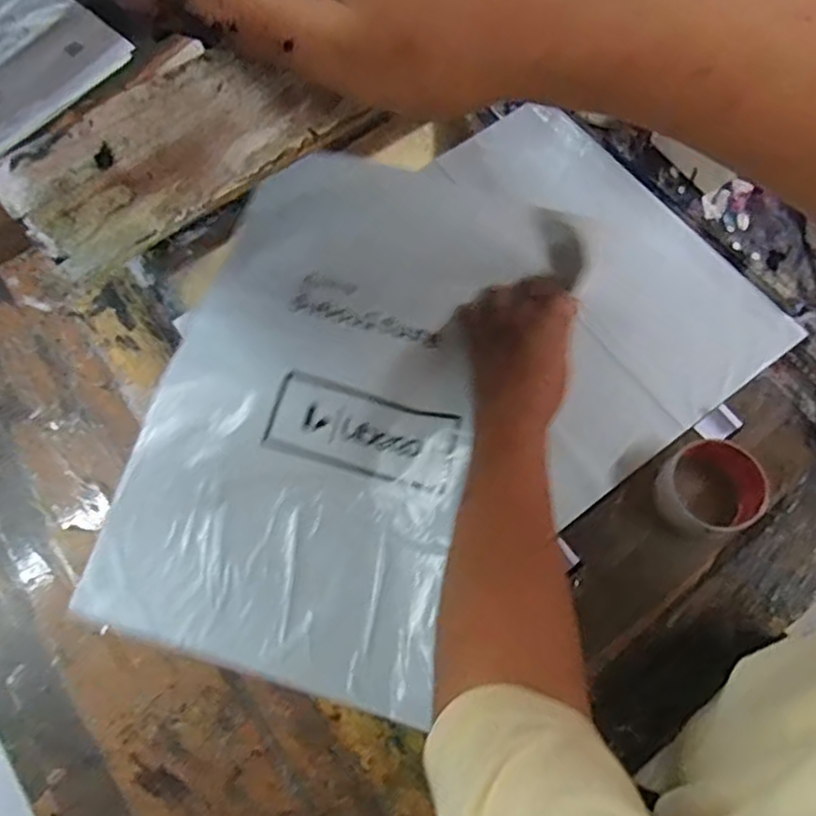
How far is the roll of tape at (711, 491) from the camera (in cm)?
57.8
